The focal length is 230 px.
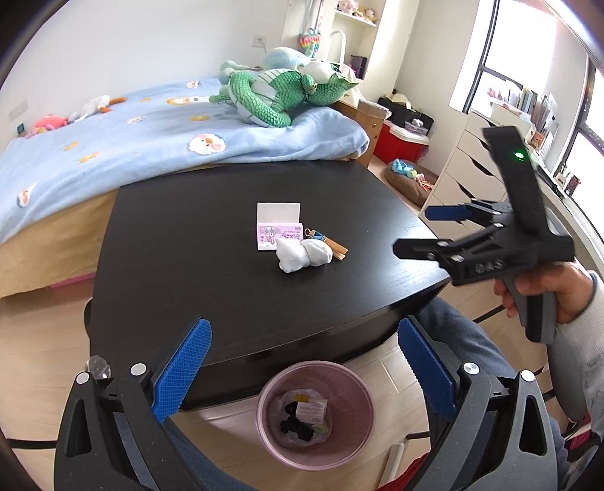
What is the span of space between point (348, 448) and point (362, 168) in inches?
24.81

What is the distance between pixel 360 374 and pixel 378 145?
5.207 ft

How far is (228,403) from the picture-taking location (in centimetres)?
47.1

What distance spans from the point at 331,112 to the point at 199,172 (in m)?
0.413

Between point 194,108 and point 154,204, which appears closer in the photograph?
point 154,204

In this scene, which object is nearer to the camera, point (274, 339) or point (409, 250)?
point (409, 250)

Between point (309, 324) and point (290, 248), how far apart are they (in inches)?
3.67

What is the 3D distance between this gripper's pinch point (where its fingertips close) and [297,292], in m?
0.149

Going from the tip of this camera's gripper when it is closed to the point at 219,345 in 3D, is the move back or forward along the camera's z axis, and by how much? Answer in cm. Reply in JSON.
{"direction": "forward", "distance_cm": 8.6}

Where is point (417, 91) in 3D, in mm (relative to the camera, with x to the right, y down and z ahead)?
(899, -1310, 1345)

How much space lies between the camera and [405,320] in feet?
0.333

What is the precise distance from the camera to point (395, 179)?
1321 mm

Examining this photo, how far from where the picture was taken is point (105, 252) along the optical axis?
0.833 ft

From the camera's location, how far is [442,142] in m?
1.373

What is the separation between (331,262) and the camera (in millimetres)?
321

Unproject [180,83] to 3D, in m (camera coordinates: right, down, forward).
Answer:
(-0.744, -1.031, 0.952)

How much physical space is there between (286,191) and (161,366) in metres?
0.387

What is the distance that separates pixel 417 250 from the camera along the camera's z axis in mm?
165

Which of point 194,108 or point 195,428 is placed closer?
point 195,428

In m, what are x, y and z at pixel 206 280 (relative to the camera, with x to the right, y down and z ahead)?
(-0.120, 0.030, 0.265)

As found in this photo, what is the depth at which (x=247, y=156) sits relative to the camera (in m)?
0.467

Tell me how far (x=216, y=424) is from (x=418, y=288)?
0.540 m

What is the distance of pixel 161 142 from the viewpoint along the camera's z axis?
411 mm

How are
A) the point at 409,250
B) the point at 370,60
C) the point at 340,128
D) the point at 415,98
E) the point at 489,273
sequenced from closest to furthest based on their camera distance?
the point at 489,273 → the point at 409,250 → the point at 340,128 → the point at 370,60 → the point at 415,98

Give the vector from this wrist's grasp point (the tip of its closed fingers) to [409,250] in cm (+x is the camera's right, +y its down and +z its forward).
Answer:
(8.5, -4.0, 4.5)

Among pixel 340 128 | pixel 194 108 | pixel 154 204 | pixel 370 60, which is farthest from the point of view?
pixel 370 60

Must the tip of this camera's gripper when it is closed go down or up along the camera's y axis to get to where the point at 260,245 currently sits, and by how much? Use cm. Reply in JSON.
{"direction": "up", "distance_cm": 4.9}
